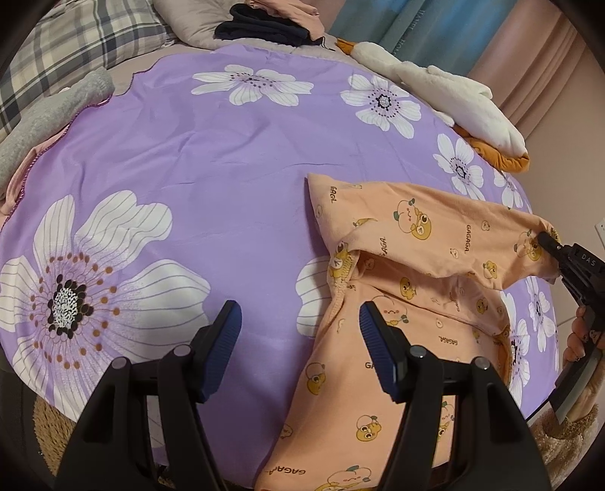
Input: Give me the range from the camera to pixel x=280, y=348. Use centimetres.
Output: 15.4 centimetres
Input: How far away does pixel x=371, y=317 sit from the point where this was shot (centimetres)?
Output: 9.9 centimetres
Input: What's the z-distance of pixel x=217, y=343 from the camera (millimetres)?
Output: 82 millimetres
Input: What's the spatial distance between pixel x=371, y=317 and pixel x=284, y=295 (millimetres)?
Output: 92 millimetres
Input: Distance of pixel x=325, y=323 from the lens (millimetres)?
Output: 168 millimetres
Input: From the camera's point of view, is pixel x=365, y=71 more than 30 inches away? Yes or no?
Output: no
